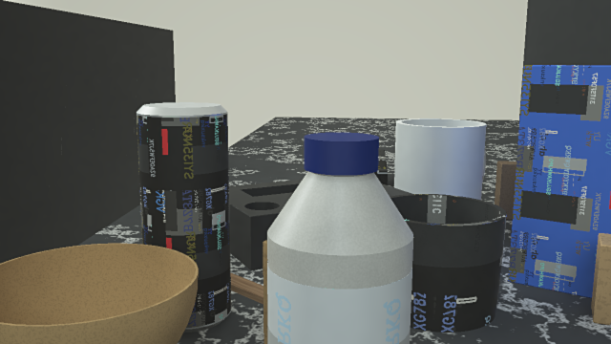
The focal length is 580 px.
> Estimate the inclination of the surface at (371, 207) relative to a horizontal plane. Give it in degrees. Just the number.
56
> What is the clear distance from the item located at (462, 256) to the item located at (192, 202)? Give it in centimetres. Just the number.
9.2
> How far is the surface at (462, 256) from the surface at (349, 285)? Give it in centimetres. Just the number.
14.8
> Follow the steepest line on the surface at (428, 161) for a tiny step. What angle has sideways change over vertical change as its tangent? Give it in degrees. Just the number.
0
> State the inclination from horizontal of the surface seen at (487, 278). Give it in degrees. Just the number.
88
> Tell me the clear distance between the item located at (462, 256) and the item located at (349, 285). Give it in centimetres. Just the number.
8.1
